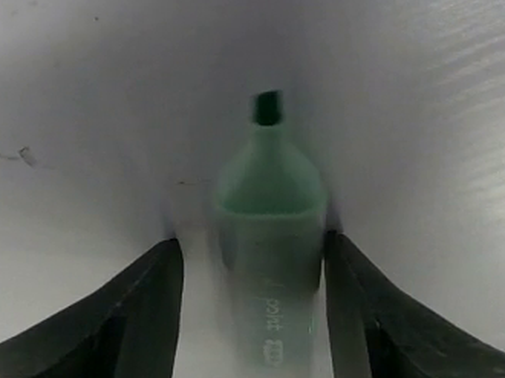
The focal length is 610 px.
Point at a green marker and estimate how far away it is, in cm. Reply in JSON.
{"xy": [273, 199], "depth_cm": 13.0}
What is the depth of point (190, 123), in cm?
12.1
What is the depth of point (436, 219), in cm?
14.2
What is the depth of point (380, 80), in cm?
11.5
